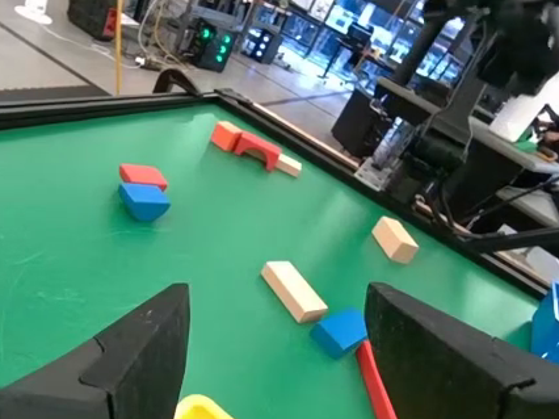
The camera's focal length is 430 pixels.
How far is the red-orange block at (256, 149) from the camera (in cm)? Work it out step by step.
Actual size ≈ 6.2 cm
Edges: (237, 140), (277, 160)
Size in the image = √((277 − 237)² + (160 − 140)²) = 45 px
Depth = focal length × actual size / size in the image = 430 × 6.2 / 45 = 59.2 cm
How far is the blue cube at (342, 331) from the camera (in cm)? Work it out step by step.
Actual size ≈ 3.2 cm
Edges: (329, 315), (354, 347)
Size in the image = √((354 − 329)² + (347 − 315)²) = 41 px
Depth = focal length × actual size / size in the image = 430 × 3.2 / 41 = 33.6 cm
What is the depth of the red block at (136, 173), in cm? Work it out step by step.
Actual size ≈ 4.2 cm
Edges: (120, 170), (165, 180)
Size in the image = √((165 − 120)² + (180 − 170)²) = 46 px
Depth = focal length × actual size / size in the image = 430 × 4.2 / 46 = 39.3 cm
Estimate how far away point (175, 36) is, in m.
4.176
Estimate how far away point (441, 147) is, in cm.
64.9
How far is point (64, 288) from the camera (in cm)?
27.6
